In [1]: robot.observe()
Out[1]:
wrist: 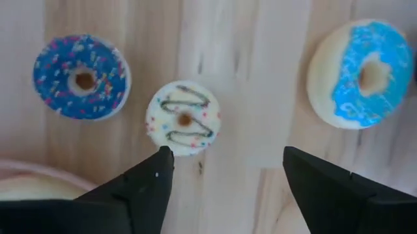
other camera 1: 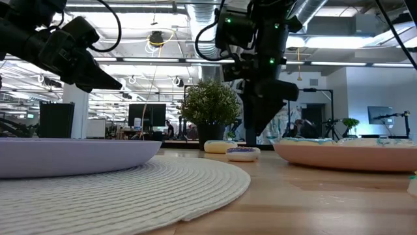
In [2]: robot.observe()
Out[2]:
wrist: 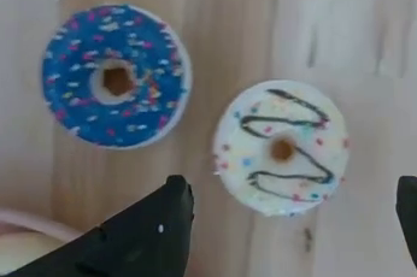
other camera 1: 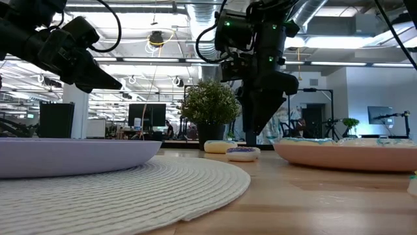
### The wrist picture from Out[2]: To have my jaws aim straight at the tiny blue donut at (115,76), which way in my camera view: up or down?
up

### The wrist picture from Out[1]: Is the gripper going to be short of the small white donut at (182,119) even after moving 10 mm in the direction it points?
yep

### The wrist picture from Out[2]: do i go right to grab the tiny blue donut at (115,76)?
nope

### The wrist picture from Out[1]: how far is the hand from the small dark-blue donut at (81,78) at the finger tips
92 mm

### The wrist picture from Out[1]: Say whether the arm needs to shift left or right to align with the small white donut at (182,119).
left

